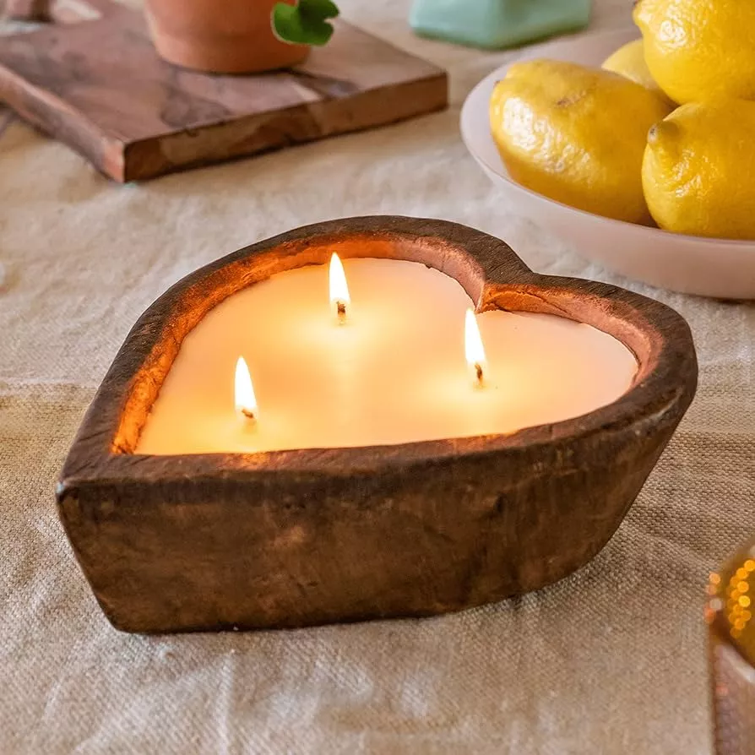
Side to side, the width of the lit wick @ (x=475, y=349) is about 0.3 inches.
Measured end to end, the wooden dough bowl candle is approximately 8.1 inches.
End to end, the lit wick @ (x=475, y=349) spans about 1.1 inches.
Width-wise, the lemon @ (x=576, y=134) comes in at 2.4 inches.
